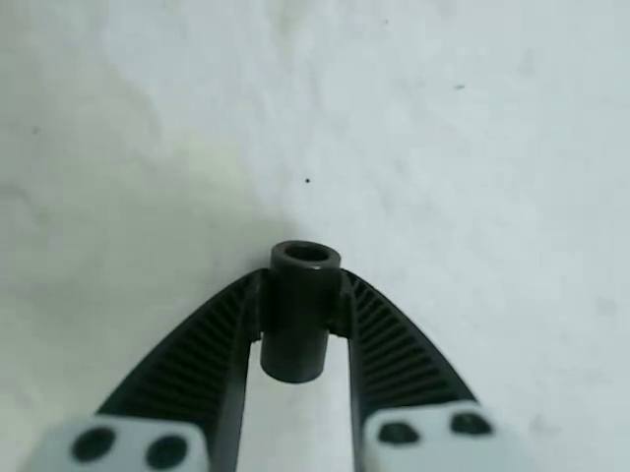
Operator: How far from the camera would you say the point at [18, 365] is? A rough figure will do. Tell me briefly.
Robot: Depth: 13 centimetres.
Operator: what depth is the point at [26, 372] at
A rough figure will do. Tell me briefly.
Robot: Roughly 13 centimetres from the viewpoint.
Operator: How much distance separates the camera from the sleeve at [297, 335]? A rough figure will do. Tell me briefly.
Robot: 12 centimetres, roughly.
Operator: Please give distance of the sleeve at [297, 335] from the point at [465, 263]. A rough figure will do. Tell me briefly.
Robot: Close to 6 centimetres.
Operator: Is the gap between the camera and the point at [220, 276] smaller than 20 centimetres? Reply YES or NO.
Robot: YES
